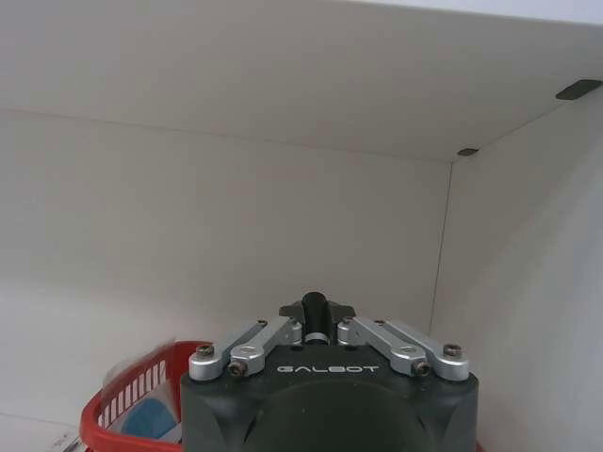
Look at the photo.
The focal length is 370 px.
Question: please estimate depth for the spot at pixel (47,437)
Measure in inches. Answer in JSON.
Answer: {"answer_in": 14.5}

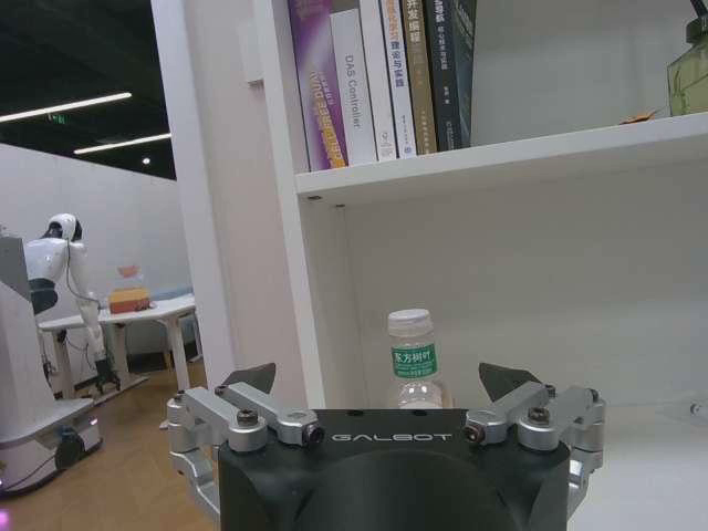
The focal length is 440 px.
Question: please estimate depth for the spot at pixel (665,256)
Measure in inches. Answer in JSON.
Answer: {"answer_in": 23.1}

